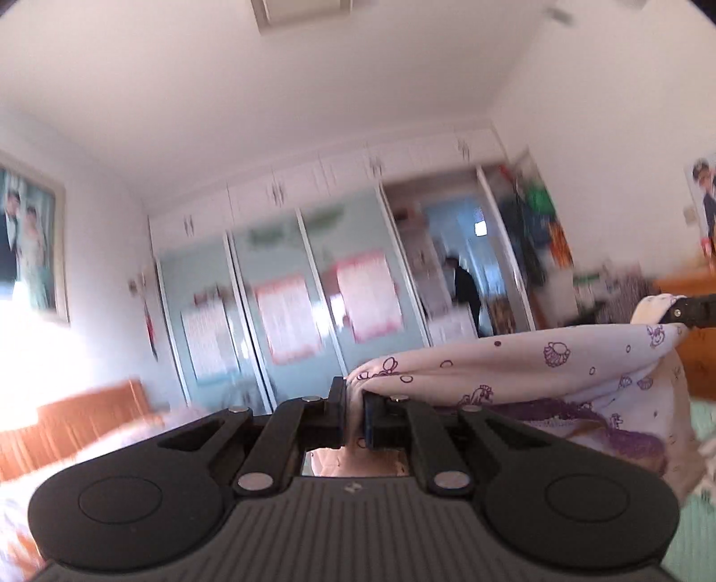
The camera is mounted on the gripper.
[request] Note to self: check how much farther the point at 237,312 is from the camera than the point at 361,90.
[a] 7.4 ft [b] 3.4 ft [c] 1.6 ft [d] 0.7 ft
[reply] c
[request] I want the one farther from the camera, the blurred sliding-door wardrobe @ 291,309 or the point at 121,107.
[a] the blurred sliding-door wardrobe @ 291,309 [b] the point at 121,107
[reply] a
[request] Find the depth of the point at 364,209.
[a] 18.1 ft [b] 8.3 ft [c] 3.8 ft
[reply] b
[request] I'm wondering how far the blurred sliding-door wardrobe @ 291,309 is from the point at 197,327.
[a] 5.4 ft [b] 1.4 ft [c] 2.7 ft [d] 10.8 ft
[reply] c
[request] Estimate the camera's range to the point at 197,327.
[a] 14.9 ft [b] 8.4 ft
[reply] b
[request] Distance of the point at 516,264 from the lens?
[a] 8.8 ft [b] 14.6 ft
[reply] a
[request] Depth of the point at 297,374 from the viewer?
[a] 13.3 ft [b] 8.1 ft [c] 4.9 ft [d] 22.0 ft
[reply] b
